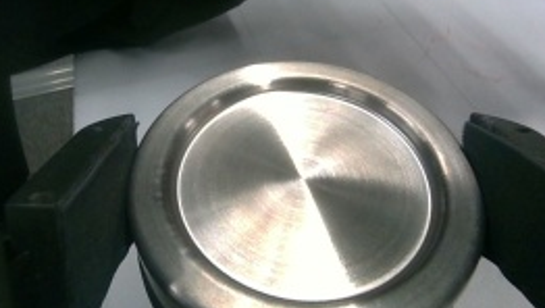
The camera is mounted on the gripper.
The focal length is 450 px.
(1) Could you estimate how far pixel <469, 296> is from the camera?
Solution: 17.7 cm
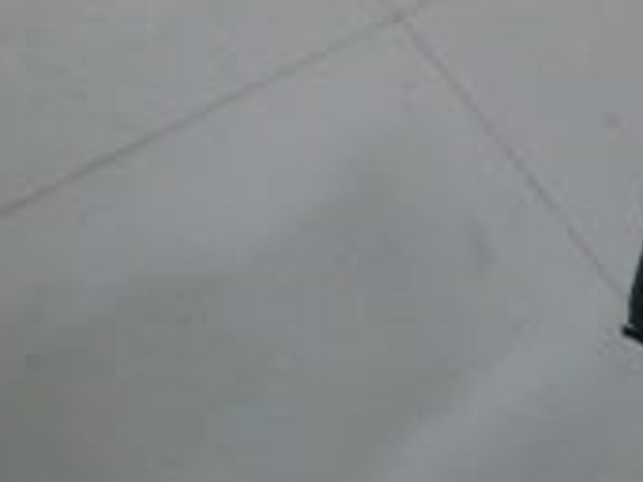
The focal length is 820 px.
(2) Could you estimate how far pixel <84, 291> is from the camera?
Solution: 12.7 cm
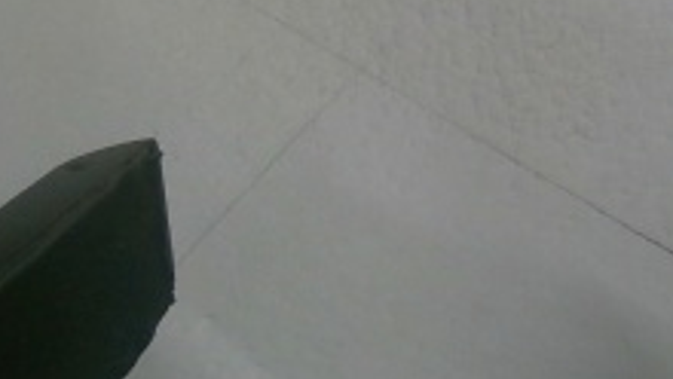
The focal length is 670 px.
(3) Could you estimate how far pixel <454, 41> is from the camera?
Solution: 17.4 cm
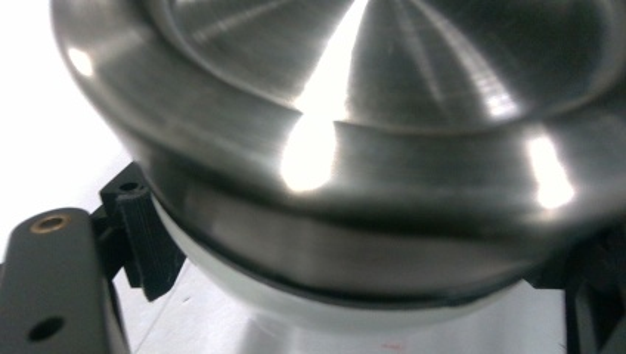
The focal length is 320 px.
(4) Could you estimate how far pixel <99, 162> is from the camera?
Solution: 19.9 cm
